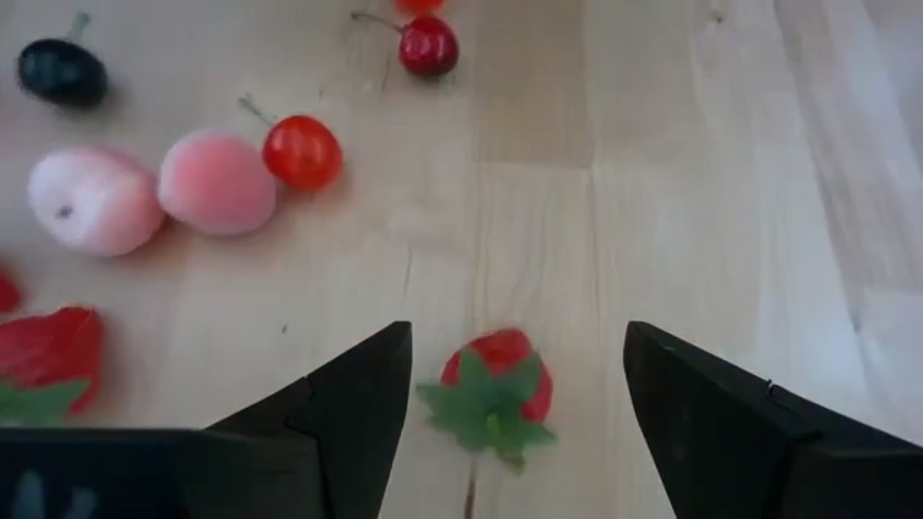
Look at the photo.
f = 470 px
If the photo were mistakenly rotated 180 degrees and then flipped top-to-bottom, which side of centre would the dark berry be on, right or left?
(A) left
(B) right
(B)
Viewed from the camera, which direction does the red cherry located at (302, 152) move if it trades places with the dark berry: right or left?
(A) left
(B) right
(A)
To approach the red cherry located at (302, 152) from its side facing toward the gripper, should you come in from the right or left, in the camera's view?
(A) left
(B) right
(B)
